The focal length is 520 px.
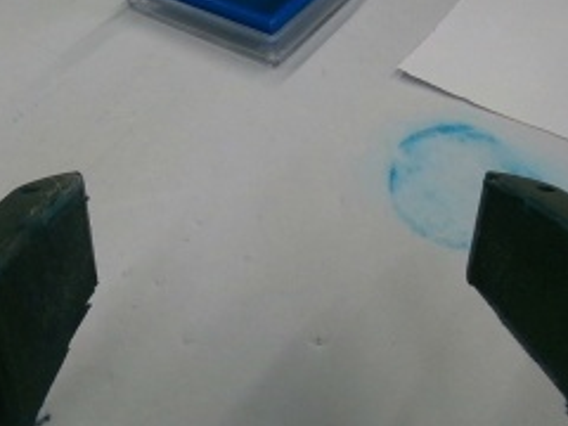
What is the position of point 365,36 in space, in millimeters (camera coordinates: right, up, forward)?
(32, 70, 210)

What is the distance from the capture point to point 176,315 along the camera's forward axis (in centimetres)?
14.4

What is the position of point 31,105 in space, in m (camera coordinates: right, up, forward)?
(-0.102, 0.044, 0.204)

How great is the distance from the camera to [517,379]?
5.01 inches

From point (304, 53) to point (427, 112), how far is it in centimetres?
5.6

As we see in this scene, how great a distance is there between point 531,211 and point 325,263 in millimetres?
72

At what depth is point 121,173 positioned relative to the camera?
17.8cm

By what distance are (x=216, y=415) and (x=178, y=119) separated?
0.11 meters

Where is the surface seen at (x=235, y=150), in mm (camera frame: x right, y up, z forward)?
(-17, 22, 180)

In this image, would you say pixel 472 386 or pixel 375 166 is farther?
pixel 375 166

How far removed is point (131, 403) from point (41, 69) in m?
0.15

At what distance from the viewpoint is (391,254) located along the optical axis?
0.495ft

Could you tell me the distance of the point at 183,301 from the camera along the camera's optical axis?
5.79 inches

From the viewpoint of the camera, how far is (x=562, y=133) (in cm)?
17.2

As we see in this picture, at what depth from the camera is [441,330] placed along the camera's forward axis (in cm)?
13.6

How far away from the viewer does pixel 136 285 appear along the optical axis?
15.1 centimetres

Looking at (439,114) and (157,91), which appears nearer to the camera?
(439,114)

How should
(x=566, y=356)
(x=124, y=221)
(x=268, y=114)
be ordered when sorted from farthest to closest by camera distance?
(x=268, y=114)
(x=124, y=221)
(x=566, y=356)

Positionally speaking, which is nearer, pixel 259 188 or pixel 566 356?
pixel 566 356

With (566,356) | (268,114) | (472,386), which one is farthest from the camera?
(268,114)

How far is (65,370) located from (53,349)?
0.208ft

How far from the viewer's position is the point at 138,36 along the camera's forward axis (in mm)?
224

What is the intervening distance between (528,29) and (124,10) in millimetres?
172
